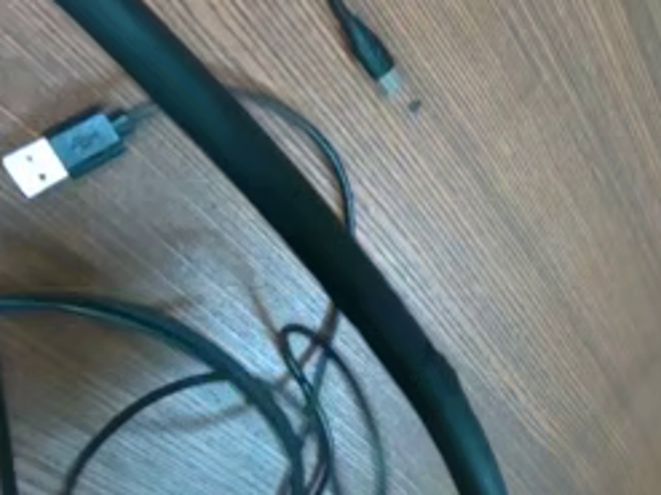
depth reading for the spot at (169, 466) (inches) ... 12.8
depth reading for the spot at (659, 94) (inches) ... 15.5
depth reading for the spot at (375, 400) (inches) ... 14.4
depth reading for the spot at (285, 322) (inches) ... 12.9
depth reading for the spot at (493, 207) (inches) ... 14.2
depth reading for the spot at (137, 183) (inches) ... 11.0
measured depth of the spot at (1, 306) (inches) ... 10.7
